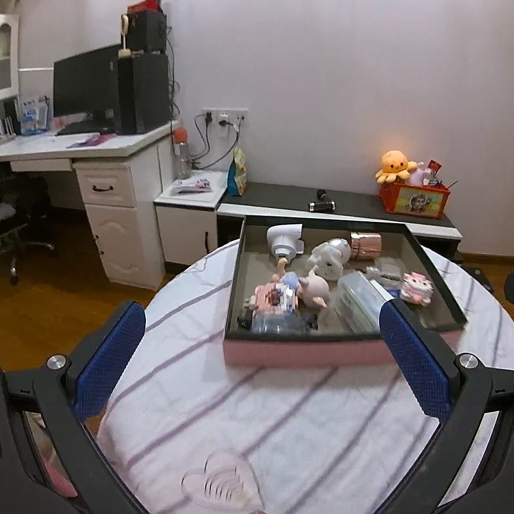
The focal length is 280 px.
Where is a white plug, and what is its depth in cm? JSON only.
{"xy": [284, 239], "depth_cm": 41.9}
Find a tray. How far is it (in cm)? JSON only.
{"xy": [304, 351], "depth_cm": 25.9}
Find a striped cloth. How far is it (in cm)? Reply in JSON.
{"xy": [276, 413], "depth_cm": 22.5}
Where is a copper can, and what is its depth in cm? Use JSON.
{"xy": [365, 244], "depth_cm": 42.2}
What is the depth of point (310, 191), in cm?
144.2
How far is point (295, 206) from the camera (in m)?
1.28
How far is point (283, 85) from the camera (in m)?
1.27
